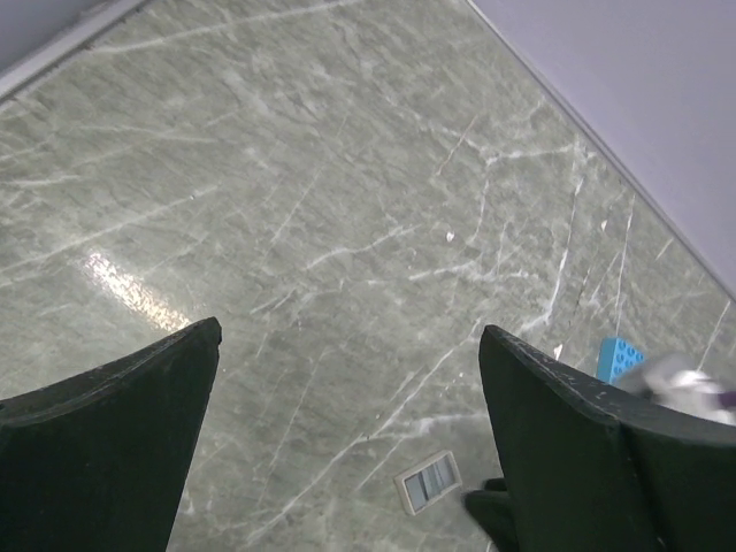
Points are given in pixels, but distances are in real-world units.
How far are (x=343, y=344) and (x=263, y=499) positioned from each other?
0.422 feet

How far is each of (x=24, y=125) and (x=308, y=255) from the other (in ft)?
0.706

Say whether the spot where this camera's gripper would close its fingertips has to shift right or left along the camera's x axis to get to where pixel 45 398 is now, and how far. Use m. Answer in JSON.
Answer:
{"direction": "left", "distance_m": 0.054}

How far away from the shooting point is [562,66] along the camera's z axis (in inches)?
22.49

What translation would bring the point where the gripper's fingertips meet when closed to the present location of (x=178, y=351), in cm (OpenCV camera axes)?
(-4.3, 0.1, -3.2)

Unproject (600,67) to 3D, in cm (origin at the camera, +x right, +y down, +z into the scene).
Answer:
(28.9, -26.1, 54.9)

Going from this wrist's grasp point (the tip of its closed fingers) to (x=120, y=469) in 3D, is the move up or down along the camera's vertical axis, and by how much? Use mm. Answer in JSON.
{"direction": "down", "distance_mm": 21}

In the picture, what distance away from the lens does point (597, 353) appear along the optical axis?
514 millimetres

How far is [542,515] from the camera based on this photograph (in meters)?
0.096

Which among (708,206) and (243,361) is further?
(708,206)

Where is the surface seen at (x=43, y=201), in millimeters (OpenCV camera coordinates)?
(-216, -51, 297)

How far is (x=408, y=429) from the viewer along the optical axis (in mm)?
384

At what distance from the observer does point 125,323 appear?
0.997 ft

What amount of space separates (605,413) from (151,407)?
0.310ft

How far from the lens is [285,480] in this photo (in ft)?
1.081

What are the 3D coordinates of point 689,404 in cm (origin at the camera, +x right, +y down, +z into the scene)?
(15.8, 6.1, 21.8)

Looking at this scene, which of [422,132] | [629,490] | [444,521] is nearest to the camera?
[629,490]

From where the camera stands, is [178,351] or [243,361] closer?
[178,351]

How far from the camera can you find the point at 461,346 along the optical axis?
1.405 feet

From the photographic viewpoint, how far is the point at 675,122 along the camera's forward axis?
1.823 ft

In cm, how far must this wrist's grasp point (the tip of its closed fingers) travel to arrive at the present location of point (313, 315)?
22.1

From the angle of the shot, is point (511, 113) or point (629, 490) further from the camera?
point (511, 113)

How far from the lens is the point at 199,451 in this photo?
1.010 ft

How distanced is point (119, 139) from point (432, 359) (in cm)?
31.0

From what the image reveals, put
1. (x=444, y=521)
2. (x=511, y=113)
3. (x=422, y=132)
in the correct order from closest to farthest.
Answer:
(x=444, y=521), (x=422, y=132), (x=511, y=113)

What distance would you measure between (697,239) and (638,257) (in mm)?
148

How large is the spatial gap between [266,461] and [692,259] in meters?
0.662
